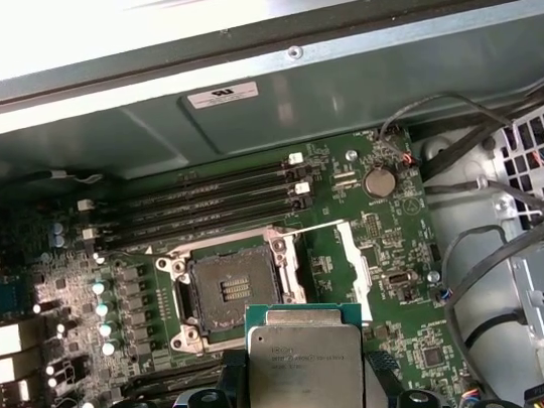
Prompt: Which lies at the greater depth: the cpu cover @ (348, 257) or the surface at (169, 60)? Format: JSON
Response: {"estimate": "cpu cover @ (348, 257)"}

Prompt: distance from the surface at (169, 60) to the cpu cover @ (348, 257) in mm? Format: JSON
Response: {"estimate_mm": 185}

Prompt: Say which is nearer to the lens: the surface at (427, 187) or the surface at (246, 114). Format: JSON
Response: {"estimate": "surface at (246, 114)"}

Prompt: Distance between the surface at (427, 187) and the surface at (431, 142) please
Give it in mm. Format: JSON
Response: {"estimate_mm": 35}

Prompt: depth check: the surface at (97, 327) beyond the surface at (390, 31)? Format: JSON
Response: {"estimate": true}

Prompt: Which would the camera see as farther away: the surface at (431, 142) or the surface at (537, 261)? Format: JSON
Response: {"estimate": "surface at (431, 142)"}

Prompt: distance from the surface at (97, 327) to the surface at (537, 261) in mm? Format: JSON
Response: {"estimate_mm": 272}

